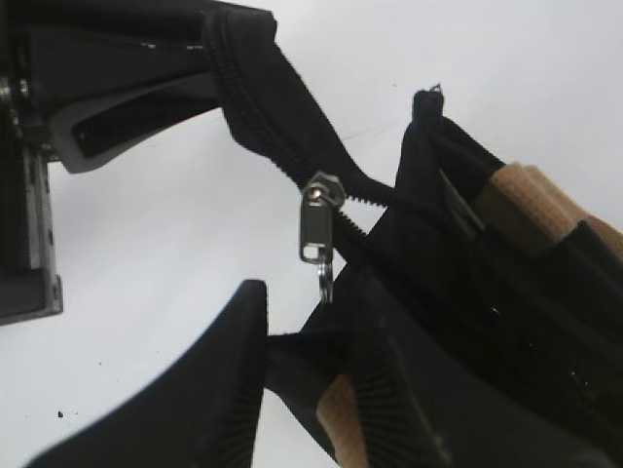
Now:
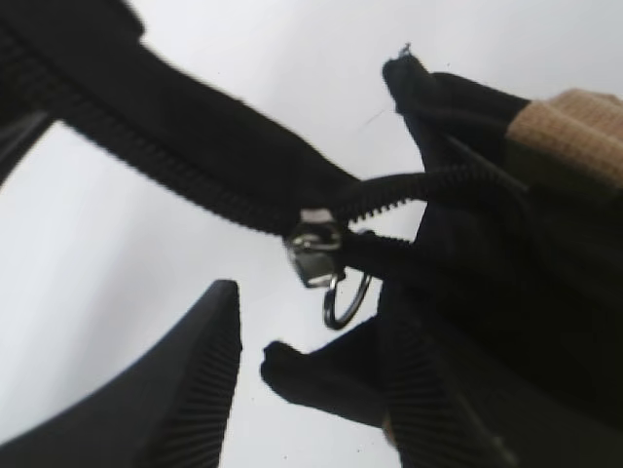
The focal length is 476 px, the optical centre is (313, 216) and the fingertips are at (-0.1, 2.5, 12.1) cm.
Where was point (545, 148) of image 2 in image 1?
[514, 197]
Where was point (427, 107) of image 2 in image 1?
[439, 135]
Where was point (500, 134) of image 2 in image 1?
[486, 176]
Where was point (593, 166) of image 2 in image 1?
[542, 220]
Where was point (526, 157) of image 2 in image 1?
[496, 201]
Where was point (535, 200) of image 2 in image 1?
[487, 240]
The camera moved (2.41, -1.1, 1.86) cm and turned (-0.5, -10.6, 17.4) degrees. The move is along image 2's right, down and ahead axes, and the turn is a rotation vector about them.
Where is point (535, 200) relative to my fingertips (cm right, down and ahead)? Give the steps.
Same point in image 1: (487, 240)
Lens distortion: small
With the camera's turn undone = (487, 240) rotated by (0.5, 10.6, -17.4) degrees = (593, 166)
Disparity in x = 593 − 535 = 58 px
Pixels from centre = 593 − 313 = 280 px
Depth = (focal length × move right − pixels from centre × move ahead) ÷ disparity = (476 × 2.41 − 280 × 1.86) ÷ 58 = (1147.16 − 520.8) ÷ 58 = 626.36 ÷ 58 = 10.8 cm
Right of the camera = (x − centre x) × depth ÷ focal length = (535 − 313) × 10.8 ÷ 476 = 5.0 cm
Down from the camera = (y − centre y) × depth ÷ focal length = (200 − 216) × 10.8 ÷ 476 = -0.4 cm
Offset = (right, down, depth) − fingertips = (5.0, -0.4, 10.8) − (-0.1, 2.5, 12.1) = (5.1, -2.9, -1.3) cm
Between the fingers? no
